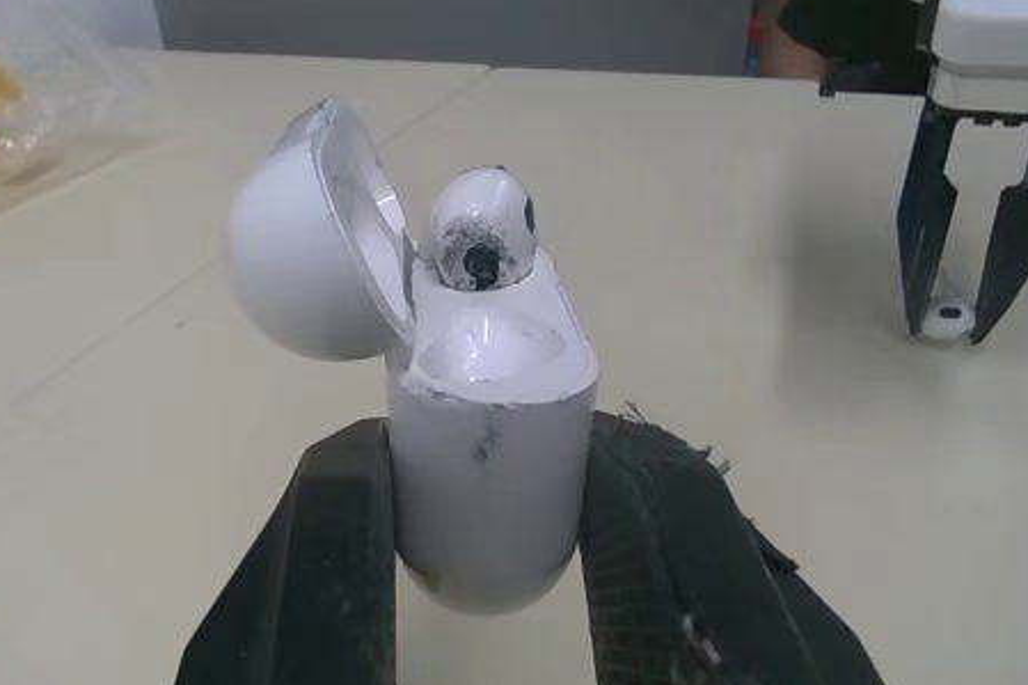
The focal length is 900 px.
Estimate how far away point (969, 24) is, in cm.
20.7
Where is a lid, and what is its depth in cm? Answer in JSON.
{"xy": [317, 223], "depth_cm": 7.8}
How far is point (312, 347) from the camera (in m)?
0.09
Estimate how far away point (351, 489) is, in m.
0.08
